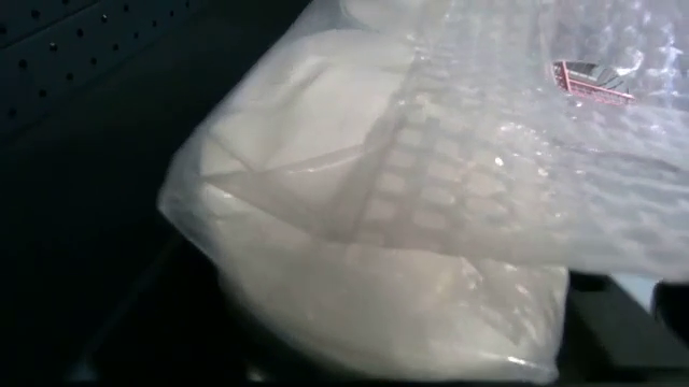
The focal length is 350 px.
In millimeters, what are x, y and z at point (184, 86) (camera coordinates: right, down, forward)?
(-140, -97, 313)

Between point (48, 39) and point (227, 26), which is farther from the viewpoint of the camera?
point (227, 26)

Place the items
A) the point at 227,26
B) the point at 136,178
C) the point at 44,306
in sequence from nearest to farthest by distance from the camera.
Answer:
1. the point at 44,306
2. the point at 136,178
3. the point at 227,26

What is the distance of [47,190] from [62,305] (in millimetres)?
86

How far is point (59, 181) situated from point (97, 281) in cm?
8.5

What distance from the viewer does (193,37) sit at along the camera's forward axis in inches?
13.83

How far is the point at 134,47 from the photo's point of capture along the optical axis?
1.068 feet

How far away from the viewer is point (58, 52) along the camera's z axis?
27.3cm

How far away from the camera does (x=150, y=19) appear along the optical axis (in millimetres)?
331

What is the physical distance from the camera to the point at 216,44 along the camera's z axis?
13.71 inches

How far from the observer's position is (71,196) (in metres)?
0.242

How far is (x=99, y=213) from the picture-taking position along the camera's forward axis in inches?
9.39

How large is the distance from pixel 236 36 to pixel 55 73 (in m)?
0.158

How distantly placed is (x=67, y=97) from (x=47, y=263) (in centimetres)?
15.0

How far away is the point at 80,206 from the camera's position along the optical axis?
0.238 metres

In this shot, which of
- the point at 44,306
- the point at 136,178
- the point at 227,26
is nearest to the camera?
the point at 44,306

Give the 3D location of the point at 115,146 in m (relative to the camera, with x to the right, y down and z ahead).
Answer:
(-0.173, -0.038, 0.269)

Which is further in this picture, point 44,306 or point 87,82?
point 87,82

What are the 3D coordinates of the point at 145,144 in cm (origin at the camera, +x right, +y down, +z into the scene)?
(-15.3, -4.0, 27.5)

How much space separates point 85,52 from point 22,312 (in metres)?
0.208

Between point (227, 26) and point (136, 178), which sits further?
point (227, 26)

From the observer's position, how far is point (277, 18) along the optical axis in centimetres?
38.5

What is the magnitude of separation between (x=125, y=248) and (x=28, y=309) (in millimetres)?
56
